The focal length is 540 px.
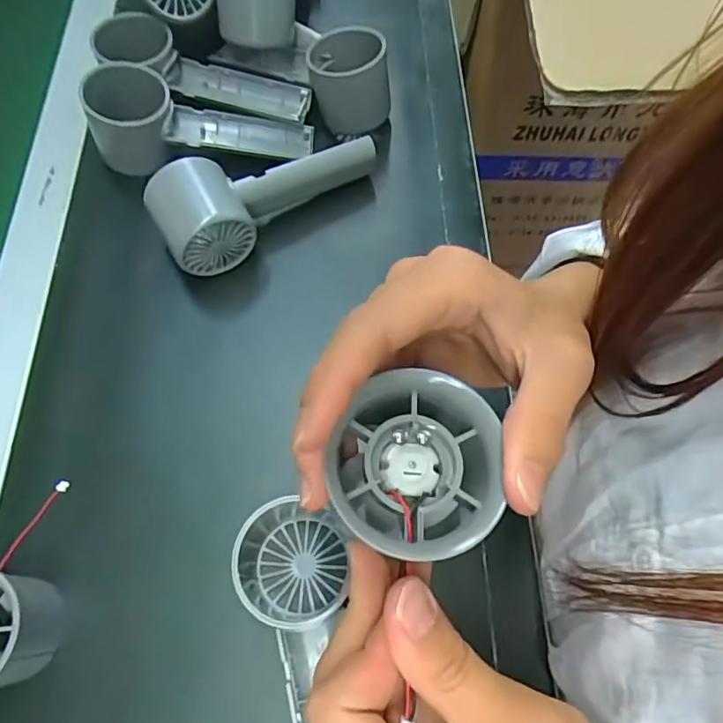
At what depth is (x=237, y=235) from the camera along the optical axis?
13.54 inches

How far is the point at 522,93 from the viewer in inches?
19.40

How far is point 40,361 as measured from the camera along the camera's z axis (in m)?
0.34

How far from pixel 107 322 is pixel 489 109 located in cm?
38.8

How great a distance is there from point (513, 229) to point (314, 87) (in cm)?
37.9

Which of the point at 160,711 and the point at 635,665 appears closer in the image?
the point at 635,665

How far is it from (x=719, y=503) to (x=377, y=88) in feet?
1.13

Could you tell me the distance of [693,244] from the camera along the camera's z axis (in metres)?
0.17

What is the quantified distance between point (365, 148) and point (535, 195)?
1.028 ft

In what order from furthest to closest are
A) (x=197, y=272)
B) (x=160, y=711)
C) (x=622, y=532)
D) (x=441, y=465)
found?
(x=197, y=272) > (x=160, y=711) > (x=622, y=532) > (x=441, y=465)

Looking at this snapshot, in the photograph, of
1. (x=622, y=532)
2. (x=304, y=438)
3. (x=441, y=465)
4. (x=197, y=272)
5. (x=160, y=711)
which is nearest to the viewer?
(x=304, y=438)

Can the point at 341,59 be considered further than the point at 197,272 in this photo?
Yes

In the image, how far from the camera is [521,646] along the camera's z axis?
0.28 metres

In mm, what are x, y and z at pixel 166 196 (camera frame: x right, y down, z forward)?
(-122, -103, 338)

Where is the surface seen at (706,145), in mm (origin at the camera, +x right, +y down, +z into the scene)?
(95, -59, 148)

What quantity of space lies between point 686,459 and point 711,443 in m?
0.01

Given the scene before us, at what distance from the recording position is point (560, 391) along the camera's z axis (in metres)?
0.16

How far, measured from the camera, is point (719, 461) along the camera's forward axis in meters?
0.17

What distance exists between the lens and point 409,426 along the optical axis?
17.1cm

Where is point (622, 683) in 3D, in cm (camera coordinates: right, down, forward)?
(8.9, 11.0, 18.5)

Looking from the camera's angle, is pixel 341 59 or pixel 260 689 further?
pixel 341 59

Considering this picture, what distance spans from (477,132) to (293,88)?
0.674 ft

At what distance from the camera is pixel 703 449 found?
175 mm
